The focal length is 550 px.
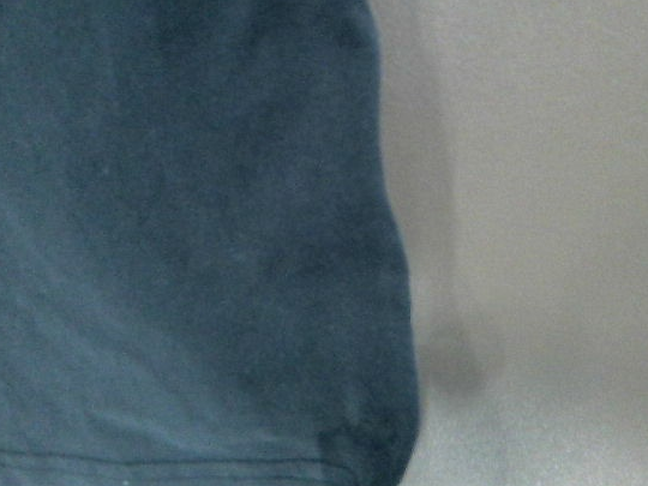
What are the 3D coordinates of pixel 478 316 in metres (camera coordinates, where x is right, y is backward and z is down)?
(0.038, -0.139, 0.018)

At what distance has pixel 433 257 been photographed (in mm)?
137

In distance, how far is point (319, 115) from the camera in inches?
5.03

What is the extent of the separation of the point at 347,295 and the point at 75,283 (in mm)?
77

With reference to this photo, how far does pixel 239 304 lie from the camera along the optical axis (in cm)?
14.4

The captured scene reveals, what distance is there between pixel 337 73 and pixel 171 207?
2.15 inches

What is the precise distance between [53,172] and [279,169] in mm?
63

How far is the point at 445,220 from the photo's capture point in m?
0.13

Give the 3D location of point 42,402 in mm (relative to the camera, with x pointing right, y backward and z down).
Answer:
(-90, -177, 51)

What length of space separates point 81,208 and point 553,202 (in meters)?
0.12

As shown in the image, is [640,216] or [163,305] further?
[163,305]

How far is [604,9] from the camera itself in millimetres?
112

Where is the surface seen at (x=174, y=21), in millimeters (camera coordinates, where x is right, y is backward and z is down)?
(-35, -129, -52)

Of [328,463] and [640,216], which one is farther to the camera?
[328,463]

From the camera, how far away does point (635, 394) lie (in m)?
0.14

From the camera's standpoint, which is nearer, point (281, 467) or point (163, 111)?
point (163, 111)

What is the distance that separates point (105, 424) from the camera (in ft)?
0.56

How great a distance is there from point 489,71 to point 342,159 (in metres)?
0.04

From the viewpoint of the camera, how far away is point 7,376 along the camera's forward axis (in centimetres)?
17.7

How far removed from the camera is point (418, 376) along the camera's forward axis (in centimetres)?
14.8

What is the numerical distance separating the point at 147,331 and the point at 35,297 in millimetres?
39
